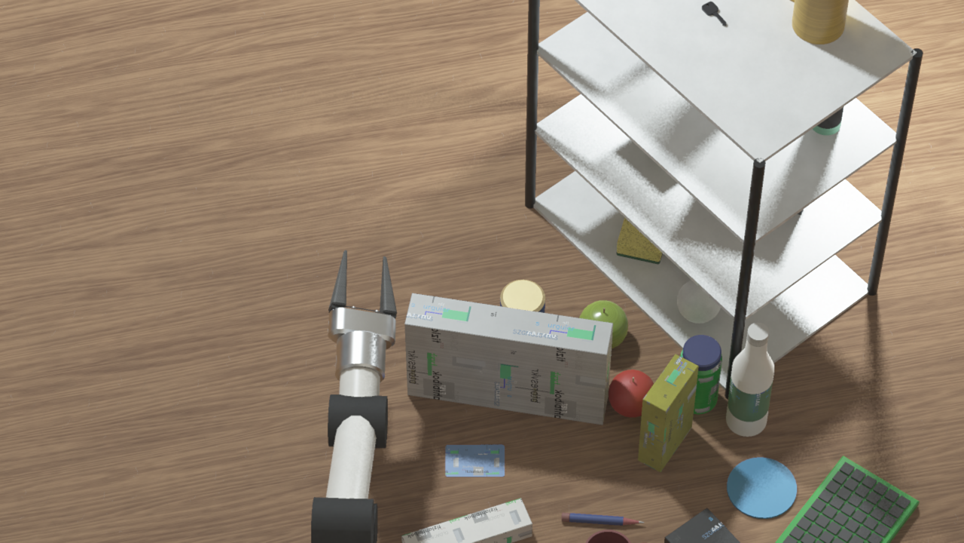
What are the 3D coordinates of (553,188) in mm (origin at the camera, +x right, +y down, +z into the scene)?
(112, -128, 4502)

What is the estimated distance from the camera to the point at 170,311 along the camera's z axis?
14.367ft

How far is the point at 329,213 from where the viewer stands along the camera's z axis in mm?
4484

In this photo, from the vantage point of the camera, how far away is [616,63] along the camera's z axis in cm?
416.4

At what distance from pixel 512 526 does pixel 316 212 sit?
652mm

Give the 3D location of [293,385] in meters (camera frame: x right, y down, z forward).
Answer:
(-0.280, 0.168, 4.303)

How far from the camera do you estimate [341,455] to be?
3.931 m

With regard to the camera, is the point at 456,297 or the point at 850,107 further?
the point at 456,297

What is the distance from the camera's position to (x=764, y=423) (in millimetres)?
4242

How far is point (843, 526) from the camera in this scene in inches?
163.28

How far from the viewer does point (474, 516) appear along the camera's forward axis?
4.132 metres

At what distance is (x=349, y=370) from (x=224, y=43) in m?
0.841

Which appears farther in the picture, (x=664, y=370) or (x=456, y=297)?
(x=456, y=297)

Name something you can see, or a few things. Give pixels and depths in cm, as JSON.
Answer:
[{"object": "box", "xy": [667, 412], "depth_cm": 409.1}, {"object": "marker", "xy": [597, 519], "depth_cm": 415.7}]

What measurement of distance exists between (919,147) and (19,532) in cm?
151.7

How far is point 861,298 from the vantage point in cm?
439.0

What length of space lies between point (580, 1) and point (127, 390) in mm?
911

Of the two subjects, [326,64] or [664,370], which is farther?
[326,64]
